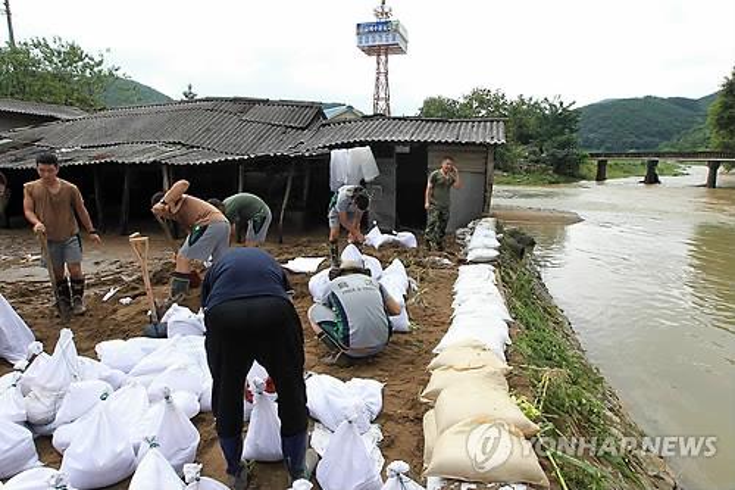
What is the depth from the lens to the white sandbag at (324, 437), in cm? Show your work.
Edge pixels: (310, 445), (378, 447)
Physical size across the view ≈ 34.2 cm
Apparent size = sqrt((378 - 310)^2 + (447 - 445)^2) = 68 px
Focal length ≈ 520 px
Distance = focal length * physical size / apparent size = 520 * 34.2 / 68 = 261.5 cm
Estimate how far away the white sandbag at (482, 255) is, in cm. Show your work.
Edge pixels: (466, 255), (499, 255)
Physical size across the view ≈ 37.3 cm
Apparent size = 499 - 466 = 33 px
Distance = focal length * physical size / apparent size = 520 * 37.3 / 33 = 587.8 cm
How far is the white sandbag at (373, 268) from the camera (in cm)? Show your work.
Edge pixels: (363, 254), (380, 277)
Physical size across the view ≈ 26.9 cm
Apparent size = sqrt((380 - 363)^2 + (277 - 254)^2) = 29 px
Distance = focal length * physical size / apparent size = 520 * 26.9 / 29 = 482.3 cm
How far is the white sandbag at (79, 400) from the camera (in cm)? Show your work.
Edge pixels: (54, 426), (107, 383)
Physical size across the view ≈ 34.6 cm
Apparent size = sqrt((107 - 54)^2 + (426 - 383)^2) = 68 px
Distance = focal length * physical size / apparent size = 520 * 34.6 / 68 = 264.6 cm
